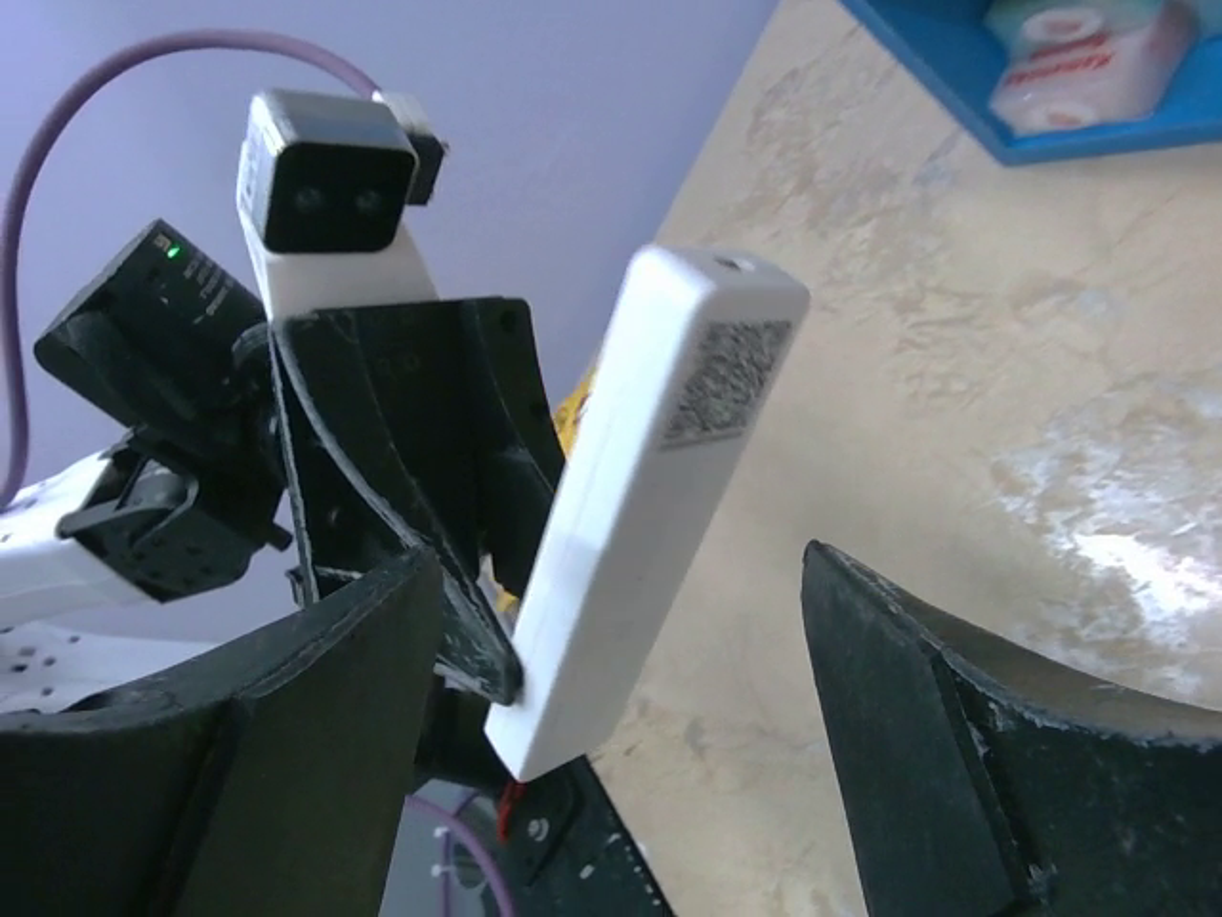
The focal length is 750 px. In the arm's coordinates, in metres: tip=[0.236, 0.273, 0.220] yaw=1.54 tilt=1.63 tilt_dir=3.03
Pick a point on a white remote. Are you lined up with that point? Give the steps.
White remote: pixel (701, 333)
Where the gripper would land, going straight down: (1138, 804)
Error right in the image: about 0.041 m, after correcting for the viewing angle (in raw pixels, the point is left of the landing spot)
Error up in the image: about 0.019 m
Image right, in the arm's axes = (cos(yaw), sin(yaw)) = (cos(1.54), sin(1.54)) = (0.031, 1.000)
Image up, in the arm's axes = (-sin(yaw), cos(yaw)) = (-1.000, 0.031)
Move = error right * image right + error up * image up = 0.041 * (0.031, 1.000) + 0.019 * (-1.000, 0.031) = (-0.018, 0.042) m
Target = tip + move = (0.236, 0.273) + (-0.018, 0.042) = (0.218, 0.315) m
Length of the move = sqrt((-0.018)^2 + 0.042^2) = 0.046 m
Lined up (within 0.02 m)? 0.046 >= 0.02, so no
